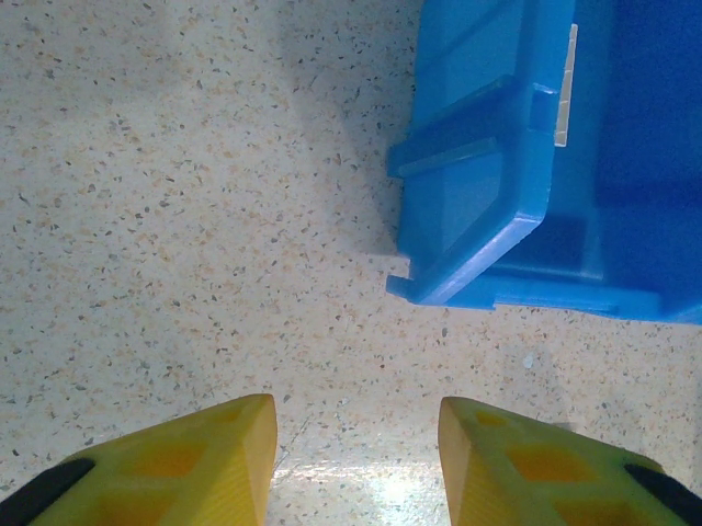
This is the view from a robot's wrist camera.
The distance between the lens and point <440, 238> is 18 cm.
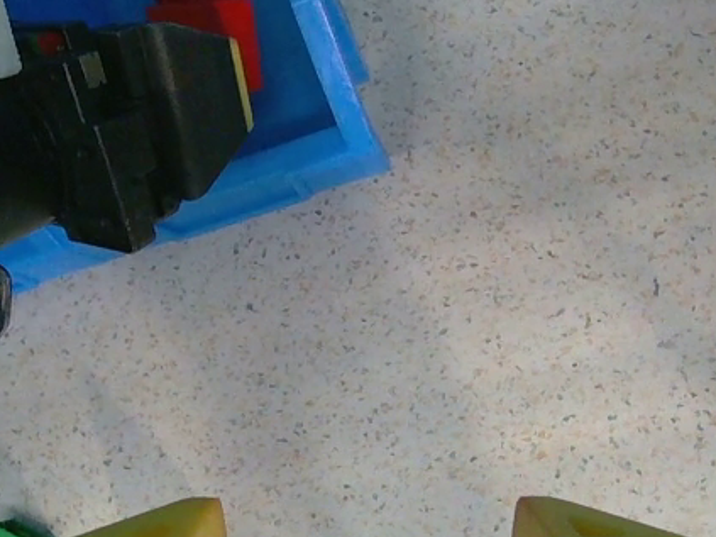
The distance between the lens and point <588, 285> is 30 cm.
